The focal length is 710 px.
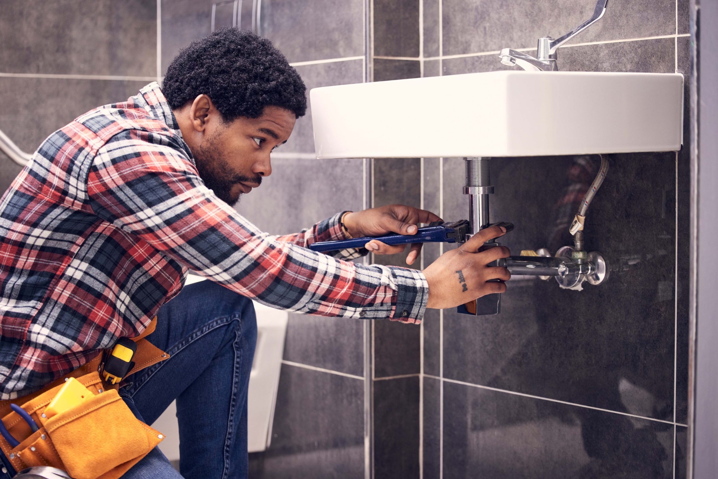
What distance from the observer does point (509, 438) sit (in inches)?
58.5

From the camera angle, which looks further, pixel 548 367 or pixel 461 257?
pixel 548 367

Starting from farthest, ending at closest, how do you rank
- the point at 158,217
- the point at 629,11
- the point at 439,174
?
the point at 439,174 → the point at 629,11 → the point at 158,217

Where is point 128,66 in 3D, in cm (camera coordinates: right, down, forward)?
(-67, -50, 207)

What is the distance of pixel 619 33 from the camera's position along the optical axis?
1254 mm

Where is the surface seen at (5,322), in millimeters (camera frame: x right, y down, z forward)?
(-484, 113, 973)

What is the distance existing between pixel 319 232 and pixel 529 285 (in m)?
0.43

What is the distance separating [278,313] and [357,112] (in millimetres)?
742

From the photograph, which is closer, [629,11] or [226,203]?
[226,203]

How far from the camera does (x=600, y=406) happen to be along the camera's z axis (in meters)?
1.33

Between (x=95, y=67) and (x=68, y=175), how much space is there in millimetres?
1242

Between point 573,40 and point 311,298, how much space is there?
2.33 feet

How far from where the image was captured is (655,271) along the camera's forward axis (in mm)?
1235

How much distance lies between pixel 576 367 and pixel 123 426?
829 millimetres

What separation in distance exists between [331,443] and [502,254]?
2.60 ft

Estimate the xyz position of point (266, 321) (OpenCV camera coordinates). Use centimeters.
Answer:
(-22, 20, 171)

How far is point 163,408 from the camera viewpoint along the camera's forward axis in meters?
1.28

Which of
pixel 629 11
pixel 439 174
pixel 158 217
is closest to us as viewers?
pixel 158 217

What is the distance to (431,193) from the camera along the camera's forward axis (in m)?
1.60

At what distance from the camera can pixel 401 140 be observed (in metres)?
1.06

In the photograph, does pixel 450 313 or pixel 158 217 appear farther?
pixel 450 313

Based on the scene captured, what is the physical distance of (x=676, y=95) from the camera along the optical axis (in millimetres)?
1135

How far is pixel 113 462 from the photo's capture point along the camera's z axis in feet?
3.19
